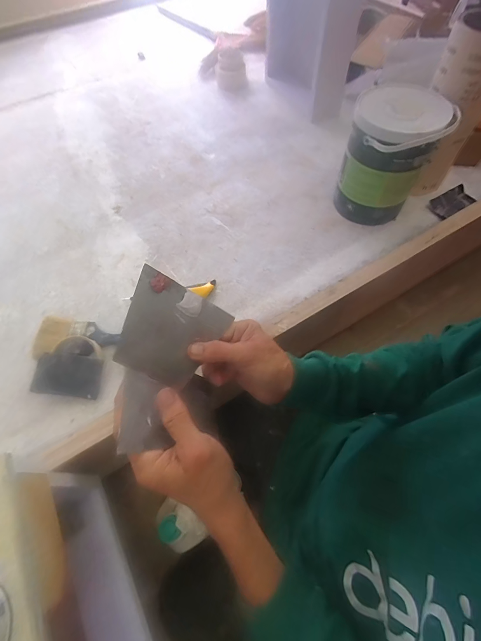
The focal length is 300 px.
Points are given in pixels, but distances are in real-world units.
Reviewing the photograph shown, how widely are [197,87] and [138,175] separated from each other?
421 millimetres

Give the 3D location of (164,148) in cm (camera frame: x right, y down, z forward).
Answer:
(-21.5, -48.2, 85.1)

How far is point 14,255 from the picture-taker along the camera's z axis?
686 millimetres

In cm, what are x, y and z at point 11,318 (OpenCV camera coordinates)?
(-45.7, -0.3, 60.5)

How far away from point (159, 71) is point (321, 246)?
90.5 centimetres

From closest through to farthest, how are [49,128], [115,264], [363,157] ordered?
[363,157]
[115,264]
[49,128]

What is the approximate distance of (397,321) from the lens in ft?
3.270

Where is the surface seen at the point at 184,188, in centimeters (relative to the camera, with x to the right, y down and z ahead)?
(-14.3, -33.8, 77.3)

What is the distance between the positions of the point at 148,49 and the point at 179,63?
0.127 metres

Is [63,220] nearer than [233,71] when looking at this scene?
Yes

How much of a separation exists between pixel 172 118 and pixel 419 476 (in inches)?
41.65

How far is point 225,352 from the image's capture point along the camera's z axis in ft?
1.007

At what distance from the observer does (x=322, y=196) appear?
0.736m

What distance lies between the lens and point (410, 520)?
0.307 m

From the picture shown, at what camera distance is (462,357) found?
1.064 feet

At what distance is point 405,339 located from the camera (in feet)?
3.203

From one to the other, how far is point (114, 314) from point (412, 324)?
0.899m

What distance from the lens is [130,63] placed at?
105.5cm

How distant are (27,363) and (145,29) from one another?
1280 mm

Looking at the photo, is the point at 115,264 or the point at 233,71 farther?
the point at 233,71

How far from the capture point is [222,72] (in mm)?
940

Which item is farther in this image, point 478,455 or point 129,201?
point 129,201

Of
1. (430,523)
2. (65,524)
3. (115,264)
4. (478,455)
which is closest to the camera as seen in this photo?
(478,455)
